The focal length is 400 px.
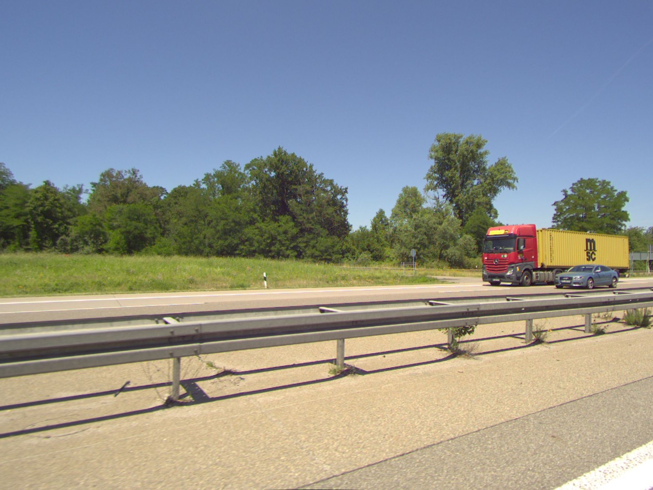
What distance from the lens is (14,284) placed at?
20.7 meters

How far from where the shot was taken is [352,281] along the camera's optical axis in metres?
27.9

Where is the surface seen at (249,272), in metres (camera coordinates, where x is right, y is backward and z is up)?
(-5.86, -30.16, -1.97)

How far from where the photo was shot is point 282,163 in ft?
255

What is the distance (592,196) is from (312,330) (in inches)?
3373

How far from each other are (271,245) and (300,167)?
55.0 ft

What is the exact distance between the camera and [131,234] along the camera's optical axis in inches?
2933

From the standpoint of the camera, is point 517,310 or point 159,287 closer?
point 517,310

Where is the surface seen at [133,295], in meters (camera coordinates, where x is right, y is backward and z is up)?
(-7.91, -16.19, -1.97)

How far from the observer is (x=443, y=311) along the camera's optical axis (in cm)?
562

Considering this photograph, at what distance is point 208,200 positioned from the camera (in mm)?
79144

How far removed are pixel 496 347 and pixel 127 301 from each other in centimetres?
1169

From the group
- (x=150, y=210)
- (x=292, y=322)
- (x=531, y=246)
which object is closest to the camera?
(x=292, y=322)

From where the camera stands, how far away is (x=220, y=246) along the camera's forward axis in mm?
76608

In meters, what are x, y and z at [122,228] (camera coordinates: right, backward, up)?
(-38.28, -74.33, 2.89)

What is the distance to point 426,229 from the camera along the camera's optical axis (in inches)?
2947

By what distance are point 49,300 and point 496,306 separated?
14.6 meters

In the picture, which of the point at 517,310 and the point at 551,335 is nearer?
the point at 517,310

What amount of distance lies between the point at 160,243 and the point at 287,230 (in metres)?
23.9

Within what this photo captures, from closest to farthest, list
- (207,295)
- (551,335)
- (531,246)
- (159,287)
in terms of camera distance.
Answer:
1. (551,335)
2. (207,295)
3. (159,287)
4. (531,246)

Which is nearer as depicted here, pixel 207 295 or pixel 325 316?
pixel 325 316

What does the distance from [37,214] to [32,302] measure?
80423mm

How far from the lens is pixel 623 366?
17.8ft
